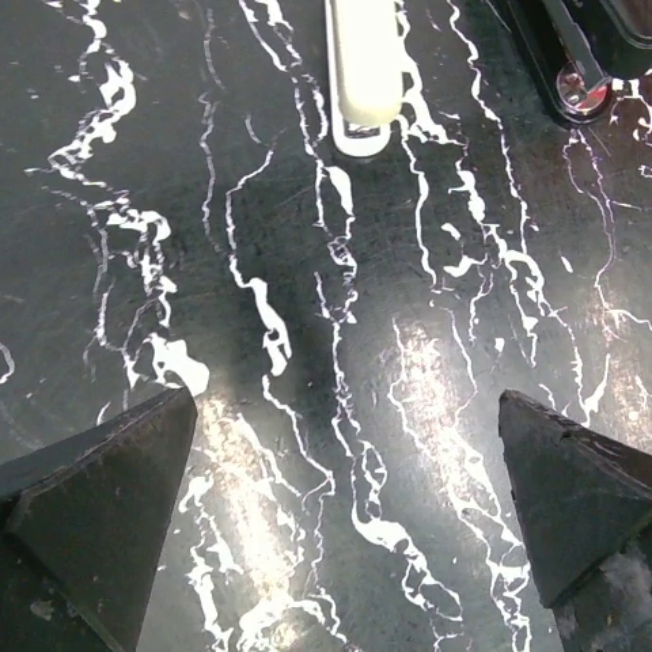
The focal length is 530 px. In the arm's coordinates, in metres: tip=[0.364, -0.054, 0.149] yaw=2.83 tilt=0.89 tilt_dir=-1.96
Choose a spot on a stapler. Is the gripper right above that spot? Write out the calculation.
Stapler: at (575, 44)
Spot straight below the gripper: (321, 372)
Gap right in the picture ≈ 0.123 m
Gap up in the picture ≈ 0.168 m
Picture right, in the arm's axes = (cos(yaw), sin(yaw)) = (cos(2.83), sin(2.83)) = (-0.952, 0.307)
Picture up, in the arm's axes = (-sin(yaw), cos(yaw)) = (-0.307, -0.952)
Move = gap right · picture right + gap up · picture up = 0.123 · (-0.952, 0.307) + 0.168 · (-0.307, -0.952) = (-0.169, -0.122) m
Goal = tip + move = (0.364, -0.054) + (-0.169, -0.122) = (0.195, -0.176) m
Distance to move = √((-0.169)² + (-0.122)²) = 0.208 m
Lined up (within 0.02 m)? 0.208 ≥ 0.02, so no
